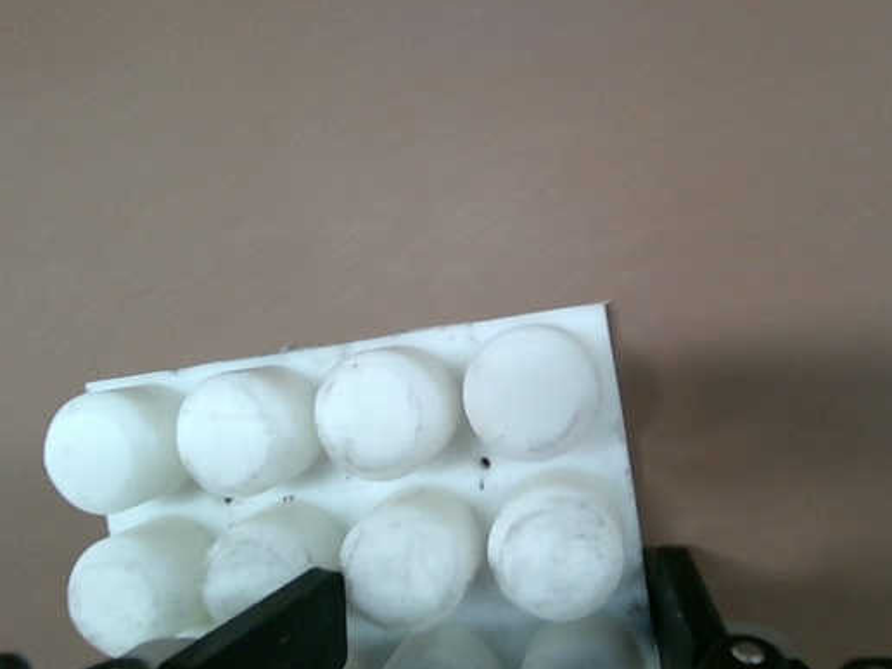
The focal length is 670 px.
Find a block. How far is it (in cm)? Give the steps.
Location: (445, 464)
Opposite edges: (70, 599), (637, 516)
Apparent size = √((637 − 70)² + (599 − 516)²) = 573 px
Real size ≈ 12.2 cm
Distance from the camera = focal length × real size / apparent size = 670 × 12.2 / 573 = 14.3 cm
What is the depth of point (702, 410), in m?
0.15
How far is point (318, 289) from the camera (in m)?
0.16
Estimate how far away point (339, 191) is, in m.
0.16
